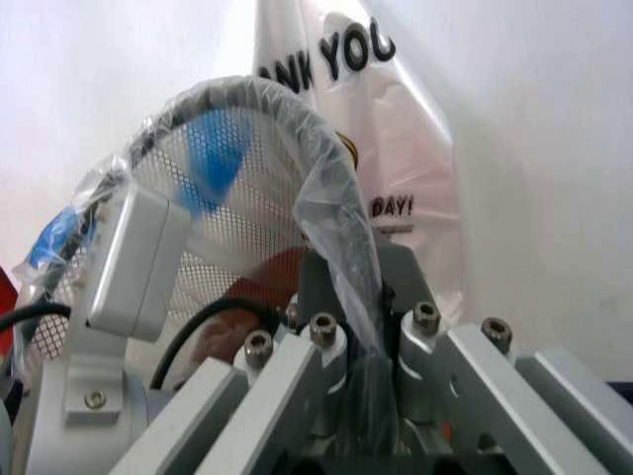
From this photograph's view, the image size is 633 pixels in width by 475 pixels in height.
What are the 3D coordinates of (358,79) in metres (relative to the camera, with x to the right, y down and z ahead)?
(0.047, -0.126, 0.338)

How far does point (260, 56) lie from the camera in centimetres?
36.4

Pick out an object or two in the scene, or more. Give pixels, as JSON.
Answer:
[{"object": "mesh", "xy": [248, 189]}]

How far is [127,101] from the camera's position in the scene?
46.2 centimetres

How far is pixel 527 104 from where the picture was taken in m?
0.34

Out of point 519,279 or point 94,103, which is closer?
point 519,279

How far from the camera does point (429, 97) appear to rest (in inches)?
12.73

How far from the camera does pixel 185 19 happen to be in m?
0.40

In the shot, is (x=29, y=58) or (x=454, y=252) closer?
(x=454, y=252)

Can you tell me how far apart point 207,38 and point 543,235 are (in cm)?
44.8

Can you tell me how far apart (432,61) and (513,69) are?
8.1cm

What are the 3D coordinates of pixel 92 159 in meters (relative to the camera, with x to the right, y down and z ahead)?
(-0.361, -0.098, 0.520)

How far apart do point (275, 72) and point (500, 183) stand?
0.921 ft

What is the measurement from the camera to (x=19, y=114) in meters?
0.53

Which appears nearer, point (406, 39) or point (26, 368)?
point (26, 368)

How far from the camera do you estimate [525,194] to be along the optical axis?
37.2cm

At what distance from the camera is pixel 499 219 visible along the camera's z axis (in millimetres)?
390

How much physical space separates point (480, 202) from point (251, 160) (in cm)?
32.2
